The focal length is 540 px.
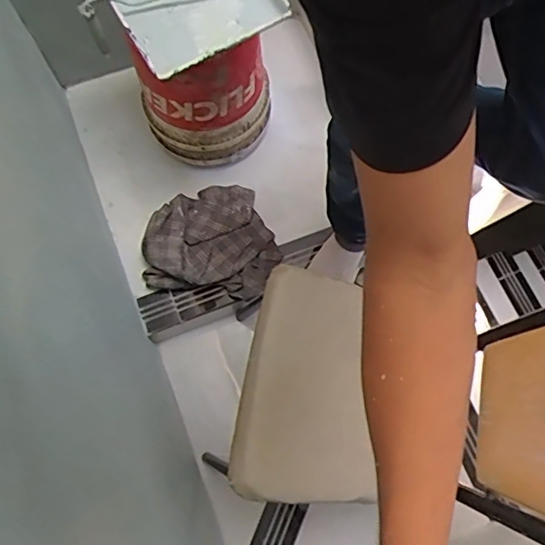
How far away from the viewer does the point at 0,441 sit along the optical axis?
45.06 inches

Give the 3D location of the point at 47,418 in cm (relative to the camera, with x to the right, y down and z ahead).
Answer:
(-50.3, 32.6, 119.6)

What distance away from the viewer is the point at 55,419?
1201mm

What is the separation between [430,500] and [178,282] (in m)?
1.014

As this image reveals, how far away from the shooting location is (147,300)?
1336 mm

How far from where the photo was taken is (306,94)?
5.114 feet

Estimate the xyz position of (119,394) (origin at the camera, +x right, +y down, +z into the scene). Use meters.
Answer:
(-0.371, 0.296, 1.295)

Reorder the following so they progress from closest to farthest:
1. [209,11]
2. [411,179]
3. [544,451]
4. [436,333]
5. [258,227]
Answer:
[411,179]
[436,333]
[544,451]
[209,11]
[258,227]

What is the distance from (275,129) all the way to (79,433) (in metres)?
0.930

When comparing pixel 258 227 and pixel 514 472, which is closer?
pixel 514 472

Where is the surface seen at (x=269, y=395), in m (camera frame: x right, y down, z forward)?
(-0.004, 0.198, 0.864)

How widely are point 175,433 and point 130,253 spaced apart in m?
0.474

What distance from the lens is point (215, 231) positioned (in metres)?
1.345

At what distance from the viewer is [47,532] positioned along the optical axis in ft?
3.625

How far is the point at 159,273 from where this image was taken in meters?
1.293

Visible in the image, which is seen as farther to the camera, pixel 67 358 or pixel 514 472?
pixel 67 358

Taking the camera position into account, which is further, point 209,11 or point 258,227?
point 258,227

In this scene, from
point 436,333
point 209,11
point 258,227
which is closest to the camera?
point 436,333

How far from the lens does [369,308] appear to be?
0.359 m

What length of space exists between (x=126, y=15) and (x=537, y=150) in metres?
0.733

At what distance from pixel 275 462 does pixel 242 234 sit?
648mm

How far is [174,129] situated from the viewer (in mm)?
1280

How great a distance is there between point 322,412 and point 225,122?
0.728 meters
